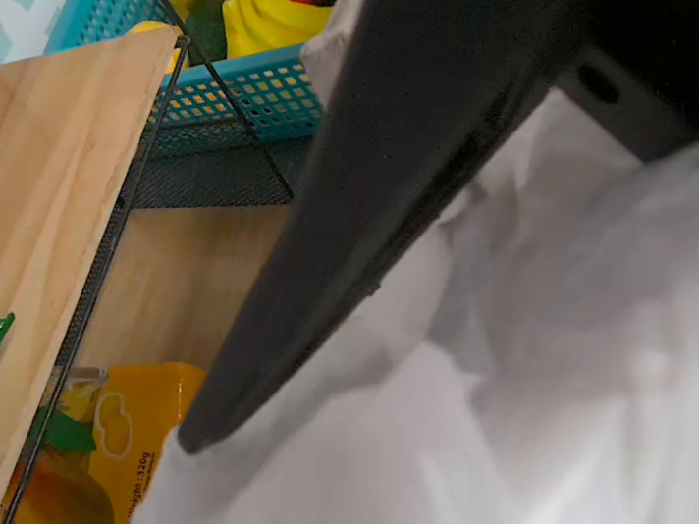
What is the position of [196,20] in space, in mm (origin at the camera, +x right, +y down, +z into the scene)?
(-125, -178, 530)

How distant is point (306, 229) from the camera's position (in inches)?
2.73

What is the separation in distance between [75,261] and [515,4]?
0.897 feet

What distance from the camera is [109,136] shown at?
13.02 inches

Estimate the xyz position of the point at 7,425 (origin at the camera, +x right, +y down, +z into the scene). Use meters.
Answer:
(-0.148, 0.065, 0.258)

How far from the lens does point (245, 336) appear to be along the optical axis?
0.07 m

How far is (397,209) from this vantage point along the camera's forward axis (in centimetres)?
6.7

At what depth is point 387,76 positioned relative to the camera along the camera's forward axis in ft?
0.21

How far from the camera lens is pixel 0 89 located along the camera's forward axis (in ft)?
1.30

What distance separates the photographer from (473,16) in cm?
6.2

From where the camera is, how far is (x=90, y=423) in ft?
1.13

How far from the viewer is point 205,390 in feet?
0.25

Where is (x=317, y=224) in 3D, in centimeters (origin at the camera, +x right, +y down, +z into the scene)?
(-0.4, -0.3, 6.9)
